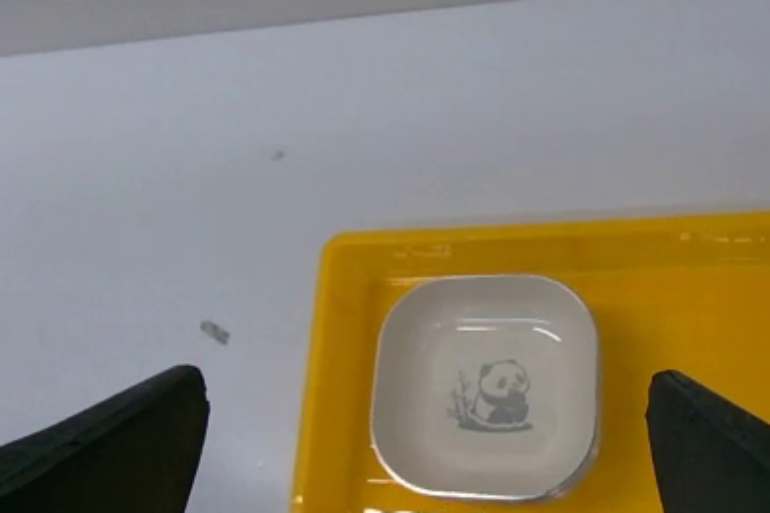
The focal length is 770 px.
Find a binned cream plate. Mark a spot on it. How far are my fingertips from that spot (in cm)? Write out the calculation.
Where the fingertips would meet: pixel (423, 384), depth ≈ 14.9 cm
Binned cream plate: pixel (486, 364), depth ≈ 53.7 cm
Ahead = object depth − fingertip depth = 53.7 − 14.9 = 38.8 cm
Right of the fingertips ≈ 2.8 cm
Down from the fingertips ≈ 3.6 cm
Distance = √(ahead² + right² + down²) = √(38.8² + 2.8² + 3.6²) = 39.1 cm
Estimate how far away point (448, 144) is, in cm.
65.3
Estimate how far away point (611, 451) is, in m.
0.531
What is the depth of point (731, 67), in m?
0.616
